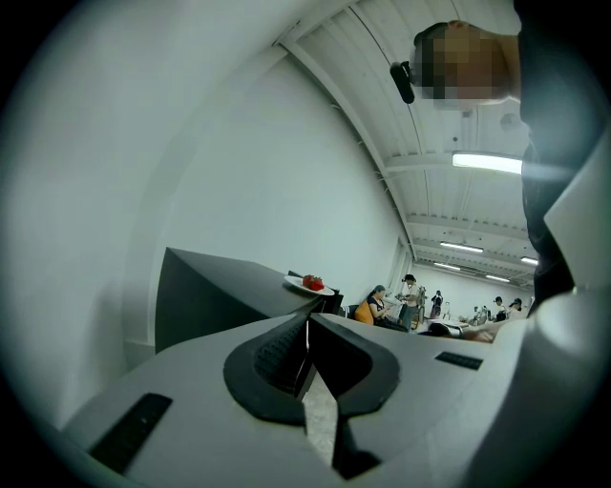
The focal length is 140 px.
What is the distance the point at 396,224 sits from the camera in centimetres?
281.9

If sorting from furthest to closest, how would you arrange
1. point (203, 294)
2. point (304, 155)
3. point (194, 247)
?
1. point (304, 155)
2. point (194, 247)
3. point (203, 294)

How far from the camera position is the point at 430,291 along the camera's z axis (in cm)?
351.9

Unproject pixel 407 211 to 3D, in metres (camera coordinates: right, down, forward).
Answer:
(2.263, -0.724, 2.807)

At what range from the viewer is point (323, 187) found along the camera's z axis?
124.2 cm

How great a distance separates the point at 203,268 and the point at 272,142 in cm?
96.3

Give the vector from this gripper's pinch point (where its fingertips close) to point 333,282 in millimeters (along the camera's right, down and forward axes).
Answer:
(297, 383, 1436)

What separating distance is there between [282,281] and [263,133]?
0.958 m

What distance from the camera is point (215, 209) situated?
0.708 metres

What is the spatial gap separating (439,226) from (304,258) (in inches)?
123.03

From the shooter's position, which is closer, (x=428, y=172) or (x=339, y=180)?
(x=339, y=180)

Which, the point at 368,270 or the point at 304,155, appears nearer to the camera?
the point at 304,155

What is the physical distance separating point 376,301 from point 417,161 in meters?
2.192

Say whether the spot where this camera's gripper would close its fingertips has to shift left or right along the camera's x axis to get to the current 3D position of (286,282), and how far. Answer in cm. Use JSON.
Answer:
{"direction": "left", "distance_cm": 6.4}

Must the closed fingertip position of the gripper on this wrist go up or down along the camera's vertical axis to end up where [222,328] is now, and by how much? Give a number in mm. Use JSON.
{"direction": "down", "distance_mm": 74}

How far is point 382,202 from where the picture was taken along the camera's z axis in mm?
2191

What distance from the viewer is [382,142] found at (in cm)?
161.2

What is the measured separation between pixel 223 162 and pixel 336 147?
1.115 metres

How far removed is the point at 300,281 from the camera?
17.41 inches

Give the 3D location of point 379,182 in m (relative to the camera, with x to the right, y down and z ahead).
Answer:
(1.165, -0.969, 2.048)

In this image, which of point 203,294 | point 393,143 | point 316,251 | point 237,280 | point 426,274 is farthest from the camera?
point 426,274

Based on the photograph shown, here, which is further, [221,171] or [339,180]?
[339,180]

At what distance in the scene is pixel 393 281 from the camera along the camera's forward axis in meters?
3.474

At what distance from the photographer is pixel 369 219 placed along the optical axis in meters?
1.937

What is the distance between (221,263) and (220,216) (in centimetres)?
50.1

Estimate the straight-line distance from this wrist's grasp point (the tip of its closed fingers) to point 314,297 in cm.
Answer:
23.4

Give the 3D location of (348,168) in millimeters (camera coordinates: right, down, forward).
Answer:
(478, -841, 1467)
